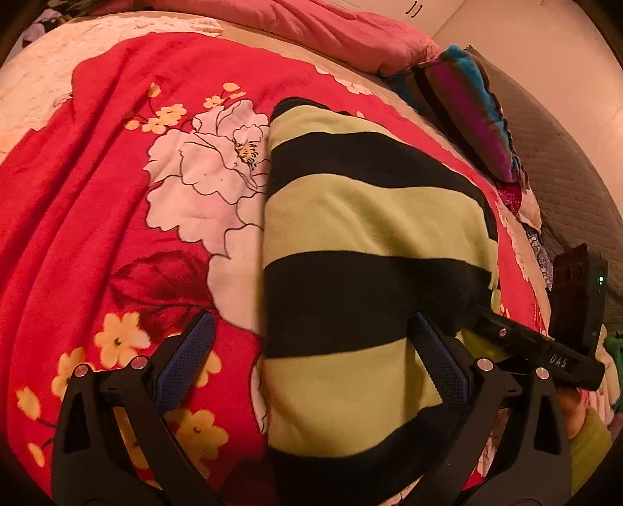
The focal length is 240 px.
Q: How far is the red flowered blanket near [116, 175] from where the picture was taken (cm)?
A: about 10.8 centimetres
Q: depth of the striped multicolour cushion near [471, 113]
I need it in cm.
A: about 48.7 centimetres
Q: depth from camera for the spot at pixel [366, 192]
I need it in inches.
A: about 4.1 inches
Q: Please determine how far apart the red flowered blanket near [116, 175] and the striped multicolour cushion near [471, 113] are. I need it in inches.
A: about 30.2 inches
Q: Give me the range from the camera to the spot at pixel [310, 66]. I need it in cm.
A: about 30.8 centimetres
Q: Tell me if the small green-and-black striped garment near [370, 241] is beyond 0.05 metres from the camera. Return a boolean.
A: true
